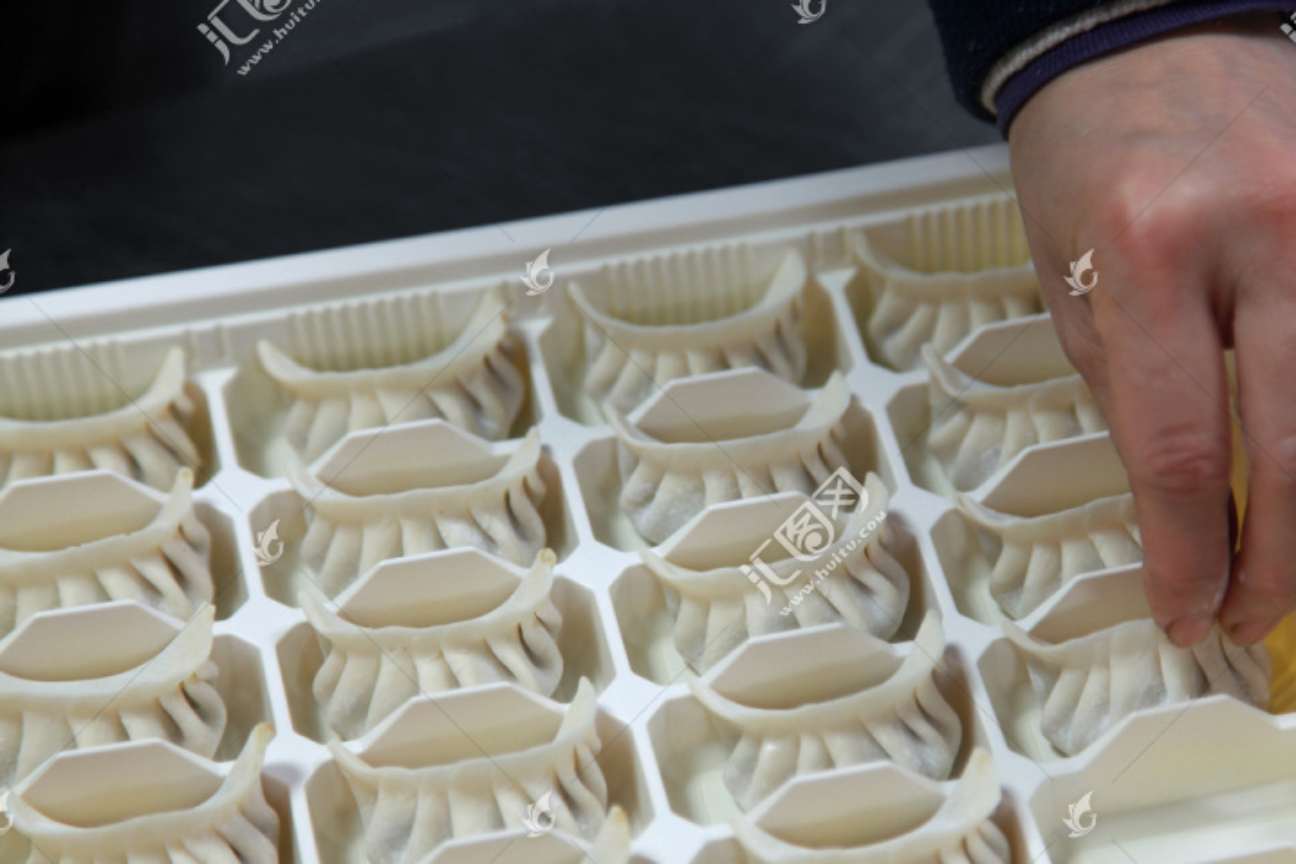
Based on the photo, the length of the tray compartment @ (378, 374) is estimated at 2.8 inches.
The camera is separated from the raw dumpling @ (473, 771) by 22.5 inches.
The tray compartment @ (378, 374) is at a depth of 24.9 inches.
